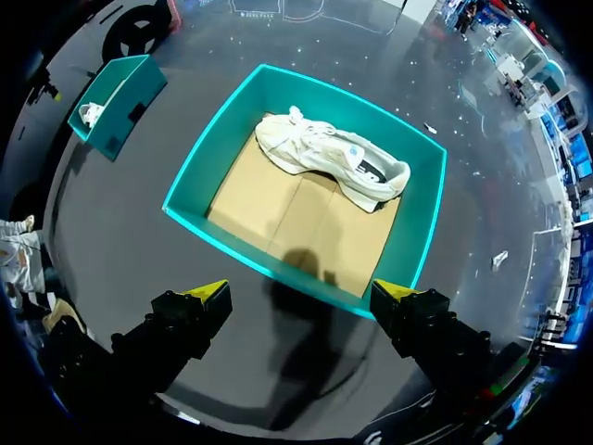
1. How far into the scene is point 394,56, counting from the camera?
49.4 centimetres
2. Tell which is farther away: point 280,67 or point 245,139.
Point 280,67
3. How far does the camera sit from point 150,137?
38.7 centimetres
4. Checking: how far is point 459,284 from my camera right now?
37.2 centimetres
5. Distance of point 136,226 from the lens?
35.2 centimetres
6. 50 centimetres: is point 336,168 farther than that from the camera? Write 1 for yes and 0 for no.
0
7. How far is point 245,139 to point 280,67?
26.9 centimetres
